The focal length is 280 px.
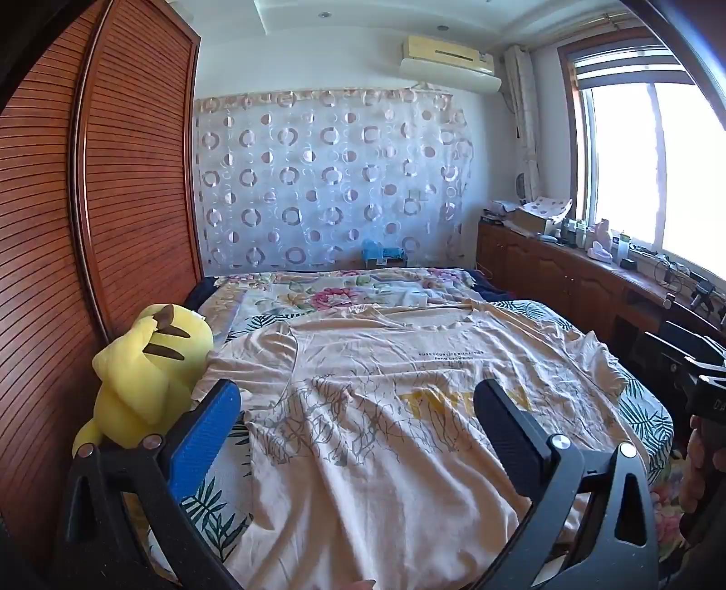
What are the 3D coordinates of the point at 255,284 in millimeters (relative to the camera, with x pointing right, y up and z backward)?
(-476, 99, -1262)

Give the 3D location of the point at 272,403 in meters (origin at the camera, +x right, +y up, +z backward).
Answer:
(-0.098, -0.114, -0.304)

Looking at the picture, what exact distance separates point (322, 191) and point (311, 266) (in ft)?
1.892

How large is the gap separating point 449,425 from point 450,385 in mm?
68

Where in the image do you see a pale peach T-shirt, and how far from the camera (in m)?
[376,409], 0.296 m

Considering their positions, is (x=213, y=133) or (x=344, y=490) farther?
(x=213, y=133)

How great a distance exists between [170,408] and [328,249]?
1.769 meters

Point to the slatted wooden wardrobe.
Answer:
[91,204]

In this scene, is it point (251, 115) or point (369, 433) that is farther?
point (251, 115)

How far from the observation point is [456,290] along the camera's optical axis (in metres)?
1.238

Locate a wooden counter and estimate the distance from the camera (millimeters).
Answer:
(590, 268), 1064 millimeters

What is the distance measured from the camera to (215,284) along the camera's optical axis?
1.210 m

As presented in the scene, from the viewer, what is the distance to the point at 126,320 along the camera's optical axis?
63.0 cm

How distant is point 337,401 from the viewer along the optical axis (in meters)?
0.309

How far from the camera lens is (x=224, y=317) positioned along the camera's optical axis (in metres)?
0.933

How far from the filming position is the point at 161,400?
39.4 centimetres

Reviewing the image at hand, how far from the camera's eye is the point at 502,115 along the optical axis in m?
1.743

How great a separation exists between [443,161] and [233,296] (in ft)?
5.817

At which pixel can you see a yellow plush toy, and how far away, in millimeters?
(149, 376), 395 millimeters

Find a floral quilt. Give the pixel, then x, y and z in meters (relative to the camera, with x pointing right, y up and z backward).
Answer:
(345,290), at (-0.051, 0.066, -1.225)

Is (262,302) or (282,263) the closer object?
(262,302)

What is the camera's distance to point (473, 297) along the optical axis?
3.825 ft
